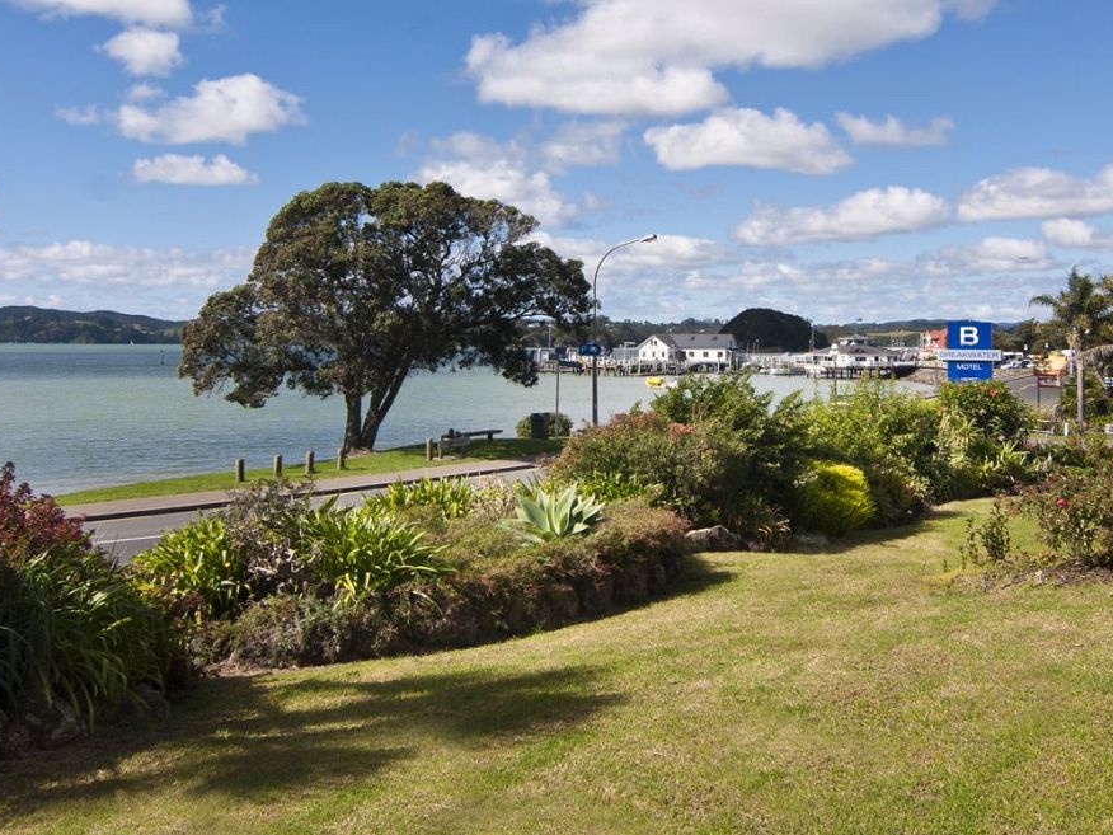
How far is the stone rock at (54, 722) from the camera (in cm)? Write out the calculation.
Edges: (21, 723), (86, 723)
True size: about 38.0 cm
Size in pixels = 86 - 21 = 65 px
Focal length: about 1140 px
Distance from the camera = focal length * true size / size in pixels = 1140 * 38.0 / 65 = 666.5 cm
